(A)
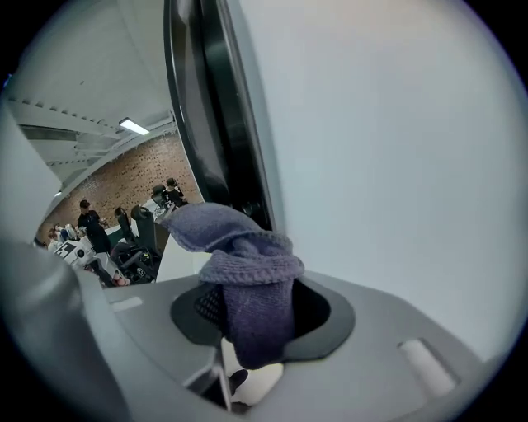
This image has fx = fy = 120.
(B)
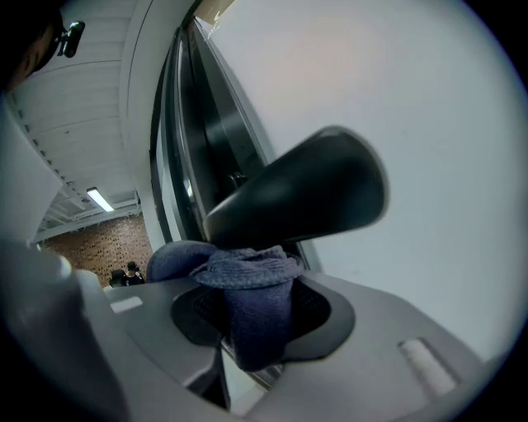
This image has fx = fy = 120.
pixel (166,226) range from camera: 131.2cm
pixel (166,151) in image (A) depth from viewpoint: 275.1cm
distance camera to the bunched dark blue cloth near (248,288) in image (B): 6.6cm
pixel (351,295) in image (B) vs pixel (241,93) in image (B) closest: pixel (351,295) in image (B)
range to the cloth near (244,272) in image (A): 7.0cm
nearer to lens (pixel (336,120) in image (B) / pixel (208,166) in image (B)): pixel (336,120) in image (B)
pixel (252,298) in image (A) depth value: 6.9cm
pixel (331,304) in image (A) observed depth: 5.1cm
